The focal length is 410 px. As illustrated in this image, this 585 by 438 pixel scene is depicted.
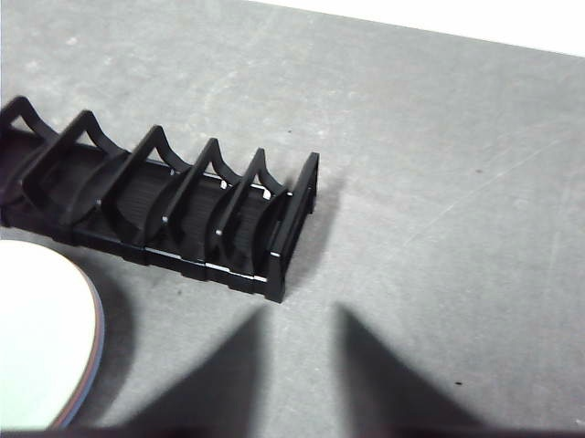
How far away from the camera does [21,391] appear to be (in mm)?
315

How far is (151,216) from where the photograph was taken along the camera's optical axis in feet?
1.285

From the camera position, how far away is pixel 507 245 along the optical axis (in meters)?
0.414

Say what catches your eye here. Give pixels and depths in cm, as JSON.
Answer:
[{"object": "top plate", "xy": [42, 338], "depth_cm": 33.9}]

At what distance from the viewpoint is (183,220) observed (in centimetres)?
38.5

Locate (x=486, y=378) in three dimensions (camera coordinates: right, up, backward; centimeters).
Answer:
(15.2, -13.1, -33.6)

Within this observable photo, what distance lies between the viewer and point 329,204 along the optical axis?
1.449ft

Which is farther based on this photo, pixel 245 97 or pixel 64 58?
pixel 64 58

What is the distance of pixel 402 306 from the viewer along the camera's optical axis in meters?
0.373

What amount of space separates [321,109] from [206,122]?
0.148m

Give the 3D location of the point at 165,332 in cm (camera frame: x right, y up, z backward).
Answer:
(-11.4, -9.9, -35.4)

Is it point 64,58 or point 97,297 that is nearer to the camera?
point 97,297

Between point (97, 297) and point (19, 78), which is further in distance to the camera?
point (19, 78)

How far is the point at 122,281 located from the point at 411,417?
14.32 inches

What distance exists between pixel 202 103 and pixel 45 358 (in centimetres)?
34.1

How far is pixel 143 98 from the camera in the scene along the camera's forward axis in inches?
21.13

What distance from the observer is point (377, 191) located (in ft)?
1.489

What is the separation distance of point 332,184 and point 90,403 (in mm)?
302
